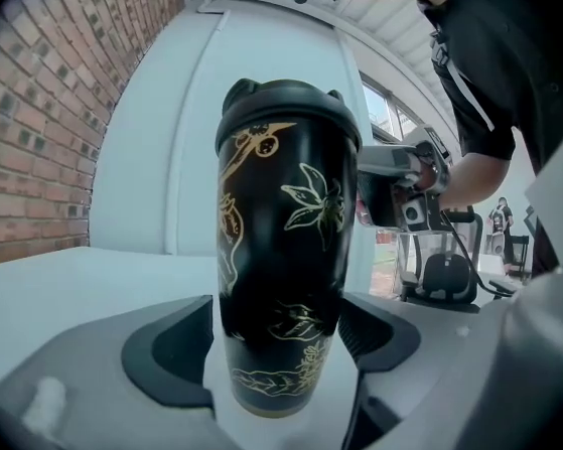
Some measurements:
**Question:** What distance is there between the point at 371,162 and the bottle at 286,261?
**Answer:** 14.0 centimeters

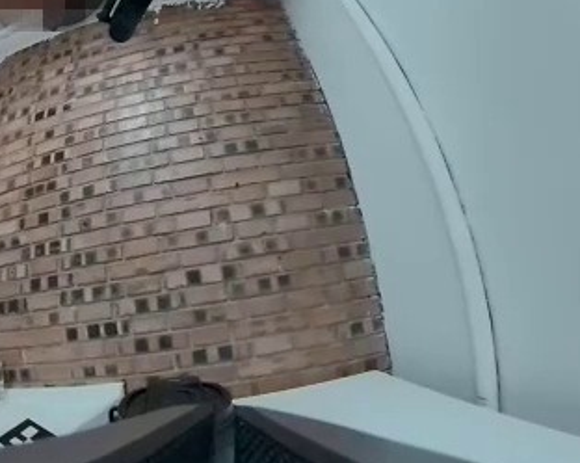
**Question:** What distance is there between the point at 276,28 and the point at 75,134?
**Answer:** 95.0 centimeters

